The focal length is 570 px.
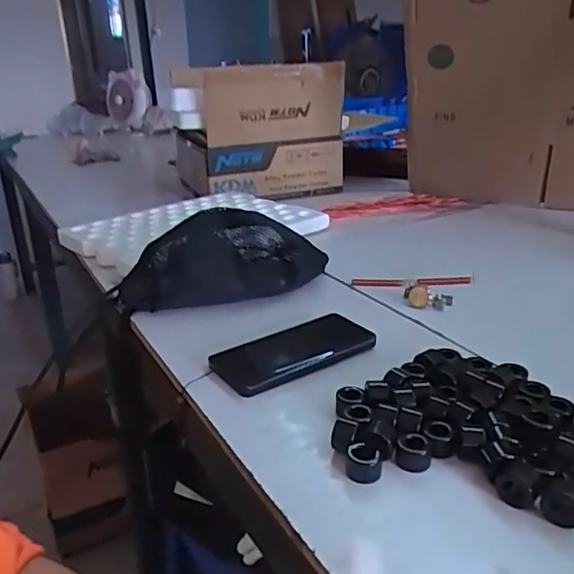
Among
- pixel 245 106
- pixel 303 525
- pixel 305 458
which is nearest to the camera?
pixel 303 525

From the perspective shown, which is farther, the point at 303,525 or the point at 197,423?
the point at 197,423

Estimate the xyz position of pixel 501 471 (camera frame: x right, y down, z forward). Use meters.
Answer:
(0.147, 0.126, 0.387)

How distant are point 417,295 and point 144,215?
0.597 m

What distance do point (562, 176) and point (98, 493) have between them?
3.670 ft

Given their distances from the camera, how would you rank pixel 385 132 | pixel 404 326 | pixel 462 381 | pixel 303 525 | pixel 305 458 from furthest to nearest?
pixel 385 132 → pixel 404 326 → pixel 462 381 → pixel 305 458 → pixel 303 525

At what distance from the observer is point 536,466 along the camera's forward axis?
0.399 meters

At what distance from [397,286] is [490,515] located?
15.70 inches

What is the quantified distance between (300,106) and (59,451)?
0.940 m

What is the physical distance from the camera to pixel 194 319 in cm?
66.8

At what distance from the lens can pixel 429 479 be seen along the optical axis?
16.37 inches

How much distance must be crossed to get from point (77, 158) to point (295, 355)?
1.599 m

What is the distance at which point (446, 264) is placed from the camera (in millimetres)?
954

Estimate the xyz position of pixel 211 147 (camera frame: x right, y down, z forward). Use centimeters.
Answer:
(-16.4, -30.1, 122.1)

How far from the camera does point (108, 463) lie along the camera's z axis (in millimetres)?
1203

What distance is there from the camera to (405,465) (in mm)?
419

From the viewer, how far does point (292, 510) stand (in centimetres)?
38.9

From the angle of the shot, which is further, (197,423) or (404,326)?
(404,326)

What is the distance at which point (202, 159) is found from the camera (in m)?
1.285

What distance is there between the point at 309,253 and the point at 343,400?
0.340m

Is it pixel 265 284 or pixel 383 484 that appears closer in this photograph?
pixel 383 484

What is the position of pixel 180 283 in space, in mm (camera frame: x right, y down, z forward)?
(-132, -5, 697)

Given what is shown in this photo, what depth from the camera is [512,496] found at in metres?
0.386
